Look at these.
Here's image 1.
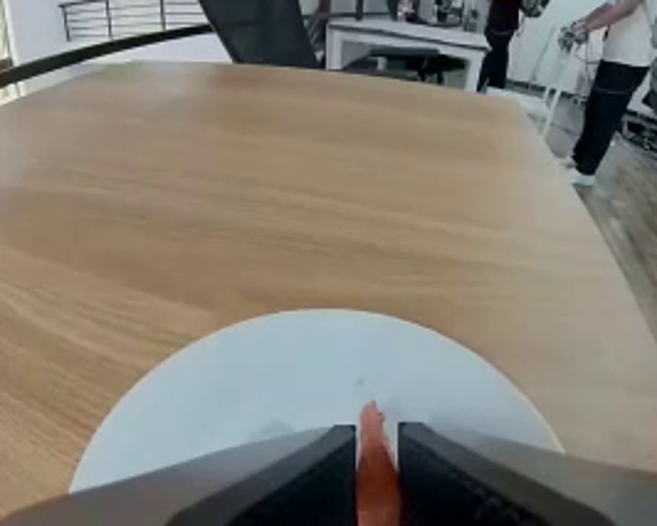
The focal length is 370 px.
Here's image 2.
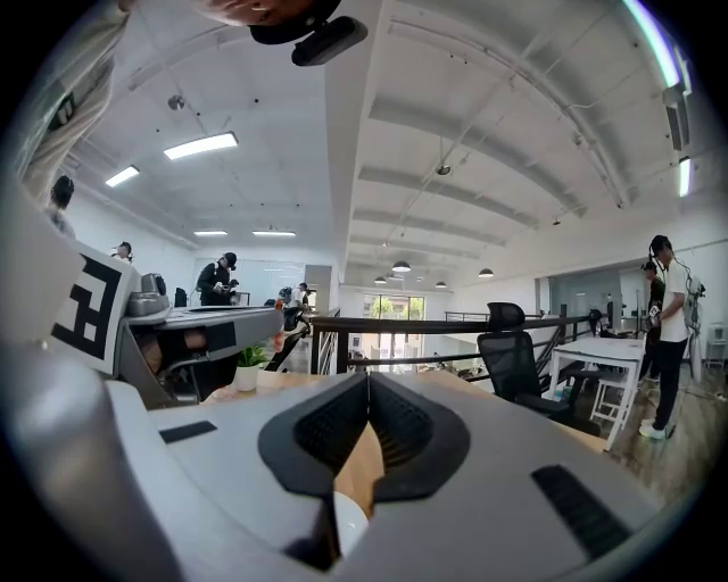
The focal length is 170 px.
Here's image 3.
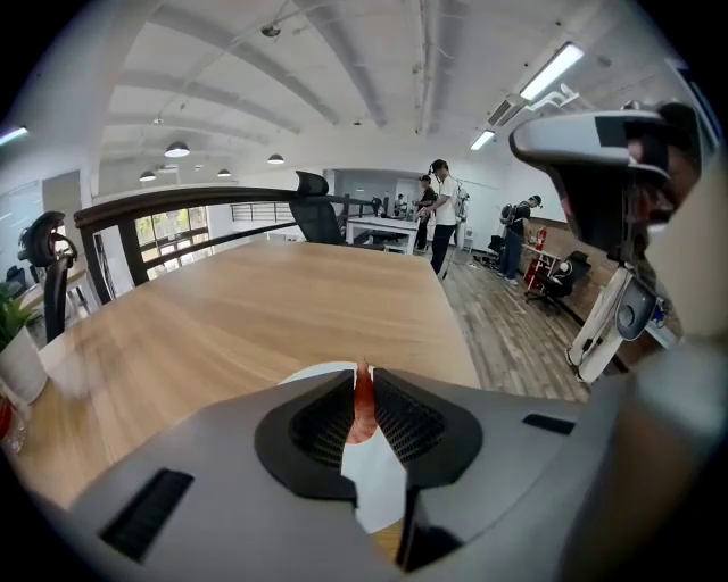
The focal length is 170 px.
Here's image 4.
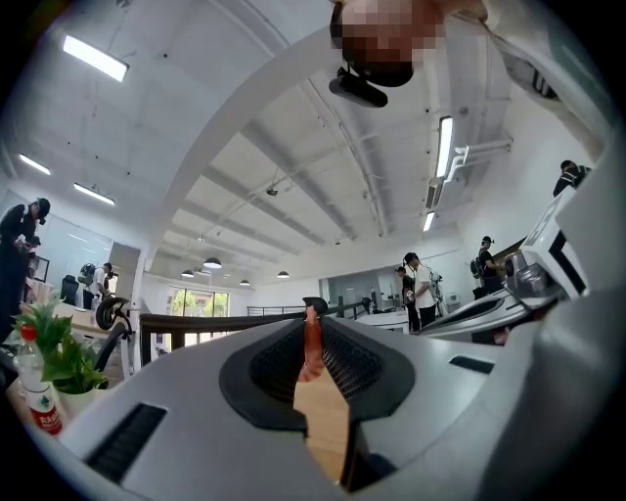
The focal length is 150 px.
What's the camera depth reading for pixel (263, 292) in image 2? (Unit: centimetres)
514.1 cm
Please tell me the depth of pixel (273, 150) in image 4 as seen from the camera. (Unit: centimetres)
237.9 cm
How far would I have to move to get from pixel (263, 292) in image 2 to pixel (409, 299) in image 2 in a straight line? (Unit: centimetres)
506.8 cm
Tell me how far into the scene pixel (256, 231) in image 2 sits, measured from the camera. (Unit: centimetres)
408.6 cm
